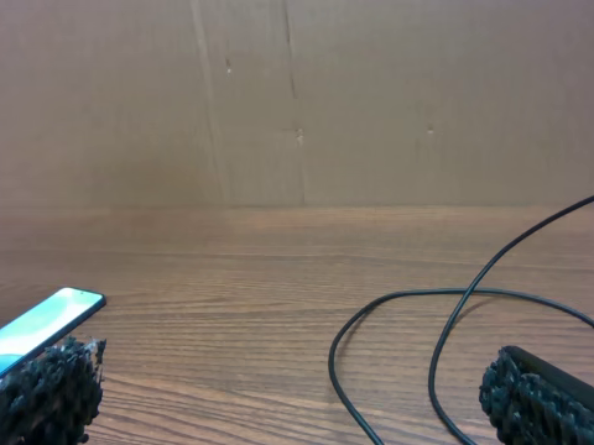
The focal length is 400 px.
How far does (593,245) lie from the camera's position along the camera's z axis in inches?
17.85

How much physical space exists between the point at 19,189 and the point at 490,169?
0.879 meters

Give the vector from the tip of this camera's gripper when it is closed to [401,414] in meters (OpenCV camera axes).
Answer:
(0.075, 0.105, 0.194)

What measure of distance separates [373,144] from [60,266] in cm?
48.2

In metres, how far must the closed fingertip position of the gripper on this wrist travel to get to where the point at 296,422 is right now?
0.229

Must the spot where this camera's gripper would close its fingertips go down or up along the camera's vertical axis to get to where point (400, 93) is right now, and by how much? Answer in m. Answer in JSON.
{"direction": "up", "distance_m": 0.214}

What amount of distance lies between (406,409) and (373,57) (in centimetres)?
44.3

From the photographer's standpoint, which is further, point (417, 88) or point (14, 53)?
point (14, 53)

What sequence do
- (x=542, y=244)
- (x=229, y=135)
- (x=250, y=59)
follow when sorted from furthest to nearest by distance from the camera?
(x=229, y=135), (x=250, y=59), (x=542, y=244)

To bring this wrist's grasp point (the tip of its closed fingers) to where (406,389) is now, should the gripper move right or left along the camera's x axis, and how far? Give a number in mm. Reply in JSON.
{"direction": "right", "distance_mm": 84}

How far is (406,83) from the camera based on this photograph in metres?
0.547

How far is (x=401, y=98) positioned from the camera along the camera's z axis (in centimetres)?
55.6

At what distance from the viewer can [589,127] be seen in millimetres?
507

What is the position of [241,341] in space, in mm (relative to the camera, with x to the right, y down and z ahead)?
(-52, 113, 381)

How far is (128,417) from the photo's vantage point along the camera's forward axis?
316mm

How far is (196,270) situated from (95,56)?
1.359ft

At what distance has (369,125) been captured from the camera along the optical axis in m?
0.583

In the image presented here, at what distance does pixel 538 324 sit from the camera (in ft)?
1.160

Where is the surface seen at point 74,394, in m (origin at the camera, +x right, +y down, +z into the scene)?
(-0.047, 0.036, 0.085)

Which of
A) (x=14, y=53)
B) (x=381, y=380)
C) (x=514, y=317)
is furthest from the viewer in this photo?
(x=14, y=53)

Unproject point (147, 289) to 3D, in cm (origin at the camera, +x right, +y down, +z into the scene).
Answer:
(-17.9, 8.1, 48.4)

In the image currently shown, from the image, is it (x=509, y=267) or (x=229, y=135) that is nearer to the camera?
(x=509, y=267)

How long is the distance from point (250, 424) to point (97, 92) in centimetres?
61.5

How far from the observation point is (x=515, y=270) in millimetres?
430

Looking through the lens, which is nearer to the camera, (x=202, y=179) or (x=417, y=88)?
(x=417, y=88)

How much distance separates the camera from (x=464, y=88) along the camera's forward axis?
1.738 feet

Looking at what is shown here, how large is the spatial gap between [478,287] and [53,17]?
0.745 meters
